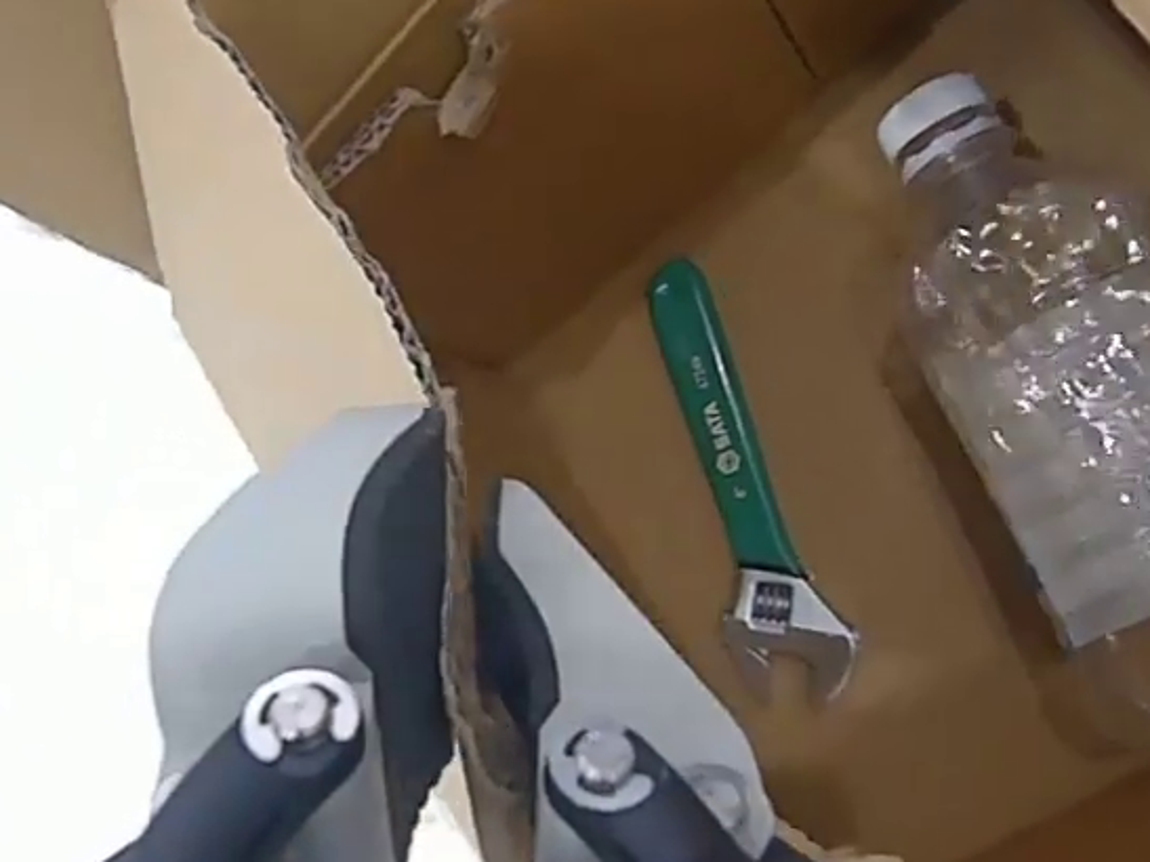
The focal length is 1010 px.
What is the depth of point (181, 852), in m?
0.080
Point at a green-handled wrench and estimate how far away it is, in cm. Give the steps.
Location: (776, 610)
Endpoints: (647, 297), (818, 701)
Span in pixels = √((818 − 647)² + (701 − 297)²) = 439 px
Physical span ≈ 14.6 cm
Depth = focal length × physical span / span in pixels = 1010 × 14.6 / 439 = 33.6 cm
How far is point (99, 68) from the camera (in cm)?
20.8
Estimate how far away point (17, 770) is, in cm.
54.1
